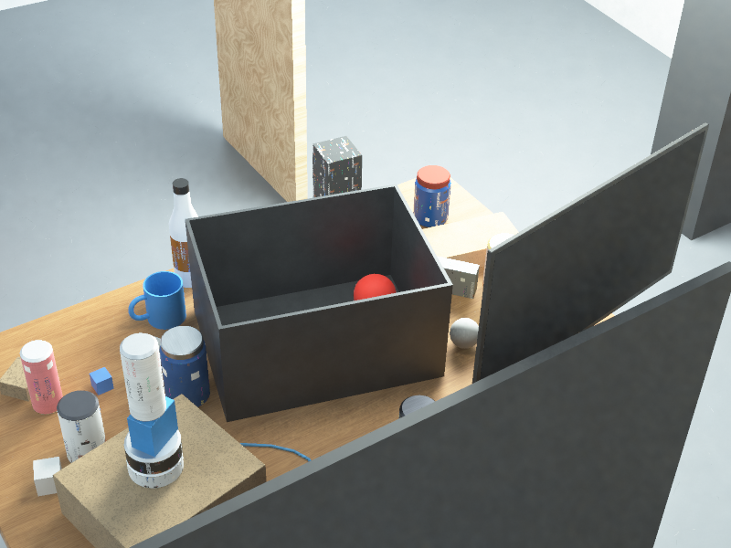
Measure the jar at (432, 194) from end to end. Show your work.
True size ≈ 12.8 cm
Edges: (430, 227), (434, 166)
Size in the image = √((434 - 430)² + (227 - 166)²) = 61 px
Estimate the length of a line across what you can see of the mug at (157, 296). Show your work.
True size ≈ 10.5 cm
Edges: (157, 272), (157, 328)
Size in the image = 328 - 272 = 56 px
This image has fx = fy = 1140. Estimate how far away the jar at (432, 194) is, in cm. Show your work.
Distance = focal length × true size / size in the image = 1140 × 12.8 / 61 = 239.2 cm
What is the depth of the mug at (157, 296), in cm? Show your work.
Distance = focal length × true size / size in the image = 1140 × 10.5 / 56 = 213.8 cm
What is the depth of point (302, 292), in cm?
222.7
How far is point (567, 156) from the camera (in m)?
3.834
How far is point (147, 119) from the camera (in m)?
3.954
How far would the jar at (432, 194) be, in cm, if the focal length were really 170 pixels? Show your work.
Distance = focal length × true size / size in the image = 170 × 12.8 / 61 = 35.7 cm
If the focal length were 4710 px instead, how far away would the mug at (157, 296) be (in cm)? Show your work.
Distance = focal length × true size / size in the image = 4710 × 10.5 / 56 = 883.1 cm
